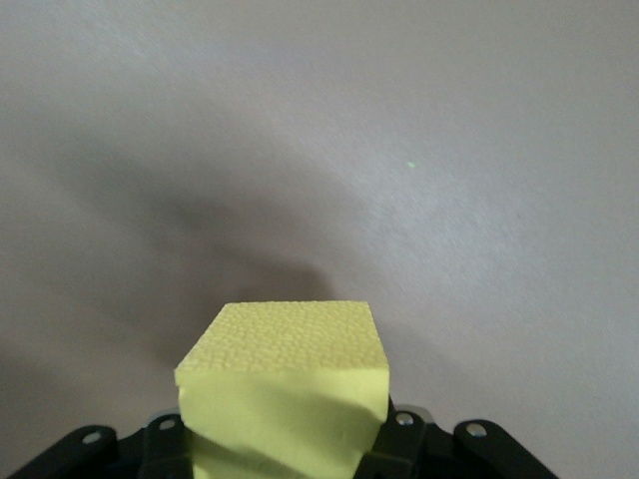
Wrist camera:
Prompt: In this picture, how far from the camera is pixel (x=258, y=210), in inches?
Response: Maybe 8.1 inches.

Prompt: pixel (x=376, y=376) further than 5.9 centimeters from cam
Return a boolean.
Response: true

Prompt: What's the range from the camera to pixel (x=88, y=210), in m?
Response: It's roughly 0.206 meters from the lens.

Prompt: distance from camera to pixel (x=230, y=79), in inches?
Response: It's roughly 7.8 inches from the lens.

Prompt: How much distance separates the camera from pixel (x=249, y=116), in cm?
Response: Close to 20.0 centimeters.

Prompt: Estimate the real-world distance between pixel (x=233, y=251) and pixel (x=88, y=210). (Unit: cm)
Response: Around 8.1 centimeters.

